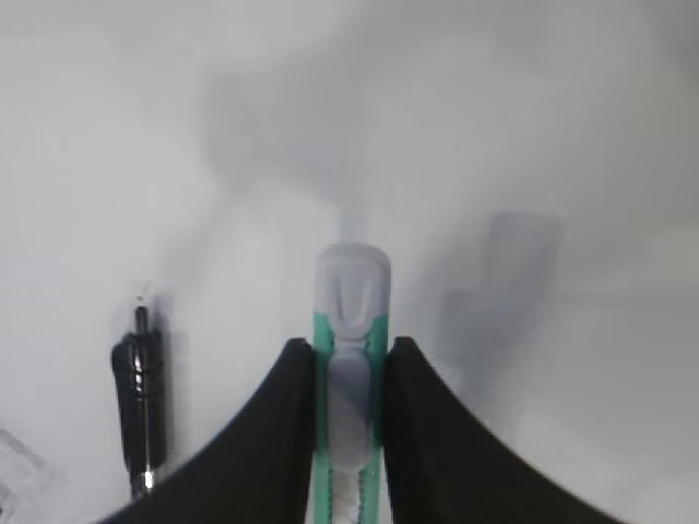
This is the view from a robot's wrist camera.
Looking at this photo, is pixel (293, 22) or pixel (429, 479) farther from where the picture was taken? Pixel (293, 22)
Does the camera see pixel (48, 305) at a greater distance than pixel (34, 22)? Yes
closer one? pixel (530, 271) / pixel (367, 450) Pixel (367, 450)
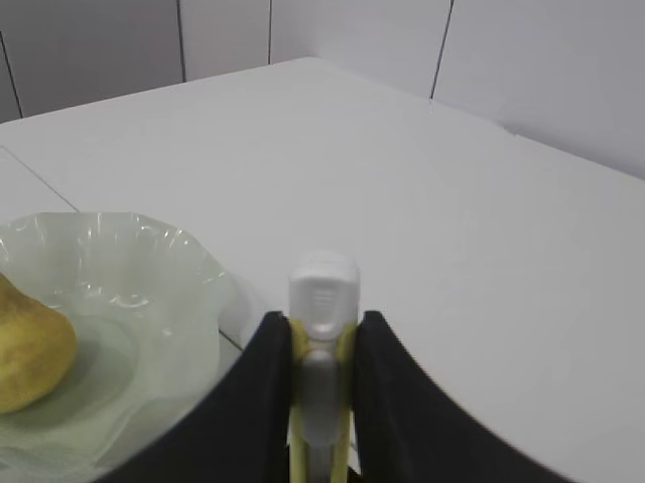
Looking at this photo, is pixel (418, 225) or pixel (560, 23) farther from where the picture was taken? Pixel (560, 23)
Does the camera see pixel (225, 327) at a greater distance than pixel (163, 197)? No
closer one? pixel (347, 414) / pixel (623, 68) Pixel (347, 414)
